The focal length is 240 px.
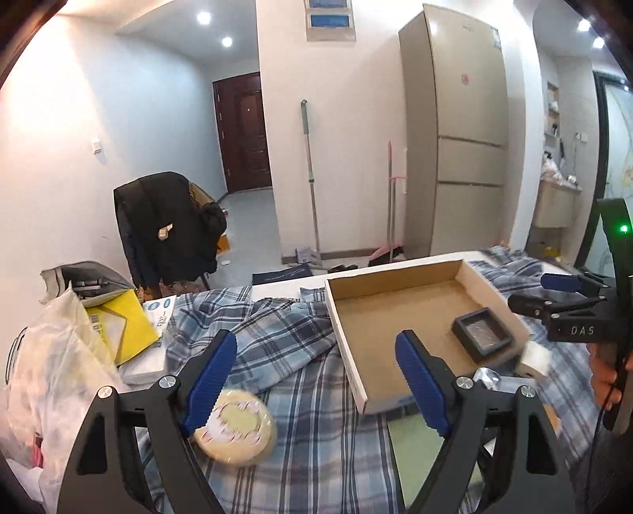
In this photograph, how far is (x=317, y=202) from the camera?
64.46 inches

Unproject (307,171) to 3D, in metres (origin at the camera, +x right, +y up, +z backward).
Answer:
(-0.061, 0.637, -1.524)

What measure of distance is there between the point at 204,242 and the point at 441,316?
1.283m

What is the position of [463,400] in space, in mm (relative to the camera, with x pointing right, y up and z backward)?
(47, -42, -59)

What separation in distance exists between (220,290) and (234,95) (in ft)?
13.748

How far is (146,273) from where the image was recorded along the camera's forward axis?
117.7 cm

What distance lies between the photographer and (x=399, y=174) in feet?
5.062

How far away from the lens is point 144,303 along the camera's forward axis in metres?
0.351

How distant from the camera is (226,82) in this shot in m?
3.006

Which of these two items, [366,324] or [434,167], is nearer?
[366,324]

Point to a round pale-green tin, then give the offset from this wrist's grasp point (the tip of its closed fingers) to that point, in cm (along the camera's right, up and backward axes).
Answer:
(235, 429), offset (-6.4, -9.6, -2.6)

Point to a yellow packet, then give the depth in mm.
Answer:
[119, 328], 271 mm

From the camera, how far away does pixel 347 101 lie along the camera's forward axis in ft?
4.237

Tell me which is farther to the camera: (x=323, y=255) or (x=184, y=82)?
(x=184, y=82)

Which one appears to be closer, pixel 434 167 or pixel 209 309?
pixel 209 309

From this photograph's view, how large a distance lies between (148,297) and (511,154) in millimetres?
2673

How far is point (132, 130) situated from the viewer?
55.92 inches

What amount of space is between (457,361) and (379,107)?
5.225 feet

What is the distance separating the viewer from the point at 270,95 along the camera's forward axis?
125.1 centimetres
